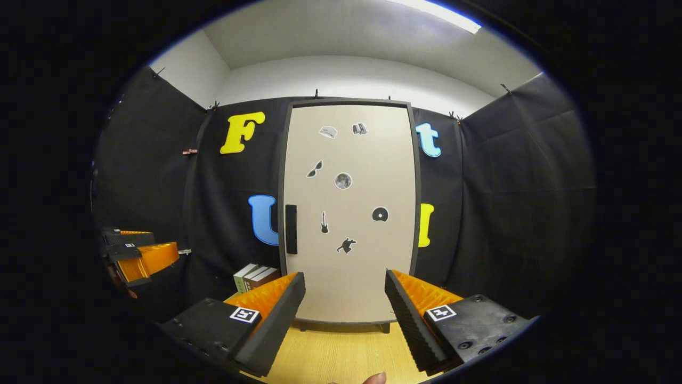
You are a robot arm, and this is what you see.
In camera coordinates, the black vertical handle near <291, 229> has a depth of 16.6 in.
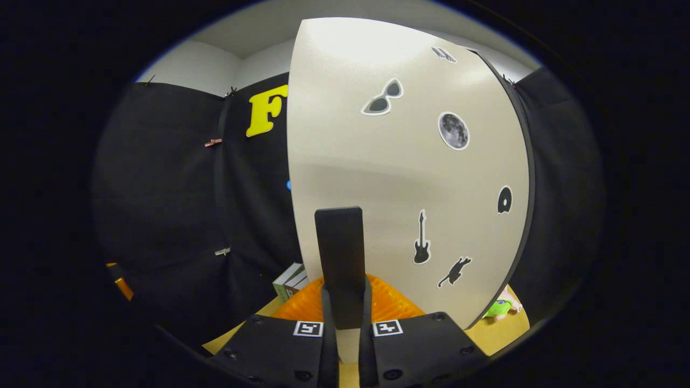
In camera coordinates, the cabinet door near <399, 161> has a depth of 5.3 in.
